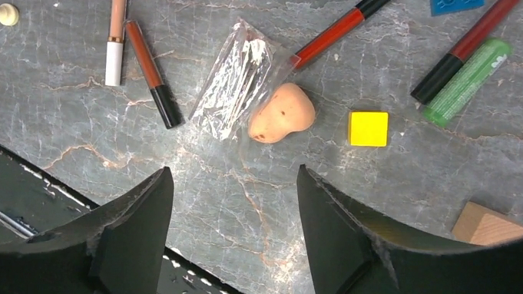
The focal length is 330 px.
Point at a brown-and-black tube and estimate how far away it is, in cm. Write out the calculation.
Location: (168, 109)
Edge pixels: (129, 21), (175, 125)
Size in pixels = sqrt((175 - 129)^2 + (125 - 21)^2) = 114 px
Real size ≈ 10.1 cm
Distance = focal length * real size / size in pixels = 330 * 10.1 / 114 = 29.2 cm
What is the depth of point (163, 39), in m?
0.298
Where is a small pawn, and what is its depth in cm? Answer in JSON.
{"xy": [5, 11], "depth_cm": 32.2}
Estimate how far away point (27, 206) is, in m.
0.352
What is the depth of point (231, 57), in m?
0.279
